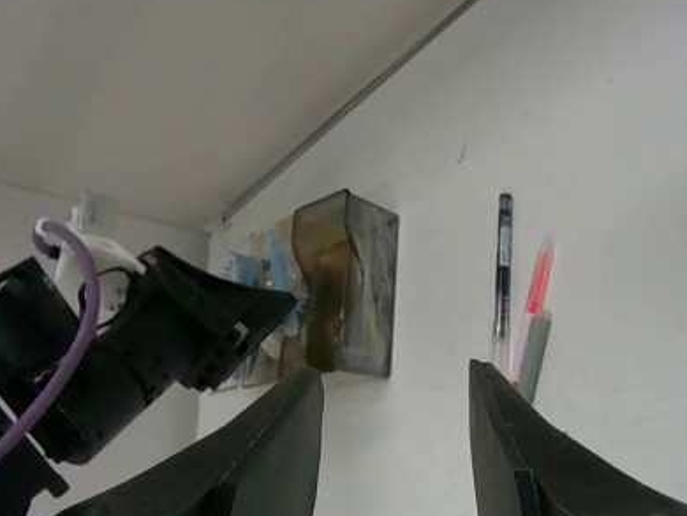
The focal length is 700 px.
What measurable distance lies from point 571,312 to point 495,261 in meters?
0.087

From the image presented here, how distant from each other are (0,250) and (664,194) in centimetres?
80.2

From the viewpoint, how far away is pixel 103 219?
0.503m

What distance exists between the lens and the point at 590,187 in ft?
1.502

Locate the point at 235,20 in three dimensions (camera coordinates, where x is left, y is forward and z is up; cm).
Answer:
(10.2, 68.9, 22.7)

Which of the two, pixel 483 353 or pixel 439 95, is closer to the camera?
pixel 483 353

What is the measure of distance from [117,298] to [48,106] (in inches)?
16.76

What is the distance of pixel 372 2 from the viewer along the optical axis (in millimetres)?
664

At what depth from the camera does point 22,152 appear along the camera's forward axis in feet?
2.908

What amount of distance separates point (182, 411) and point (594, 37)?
2.330 feet

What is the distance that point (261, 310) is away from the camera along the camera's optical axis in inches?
21.11

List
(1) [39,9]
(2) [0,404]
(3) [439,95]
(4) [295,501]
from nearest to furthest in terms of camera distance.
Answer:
(4) [295,501]
(2) [0,404]
(3) [439,95]
(1) [39,9]

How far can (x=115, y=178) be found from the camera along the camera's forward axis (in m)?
0.944

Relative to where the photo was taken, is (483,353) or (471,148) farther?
(471,148)

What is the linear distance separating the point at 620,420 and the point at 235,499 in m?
0.367

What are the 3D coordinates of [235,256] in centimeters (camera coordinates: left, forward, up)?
(10.9, 73.2, 0.1)

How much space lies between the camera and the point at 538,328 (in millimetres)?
457

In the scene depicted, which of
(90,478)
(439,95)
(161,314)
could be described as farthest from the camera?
(90,478)

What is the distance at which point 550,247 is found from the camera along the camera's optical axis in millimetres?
473

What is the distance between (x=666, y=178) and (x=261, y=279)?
16.75 inches

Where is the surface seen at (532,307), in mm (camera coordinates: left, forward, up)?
(-131, 470, -34)

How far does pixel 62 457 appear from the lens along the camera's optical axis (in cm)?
41.2

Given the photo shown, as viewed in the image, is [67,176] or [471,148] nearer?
[471,148]
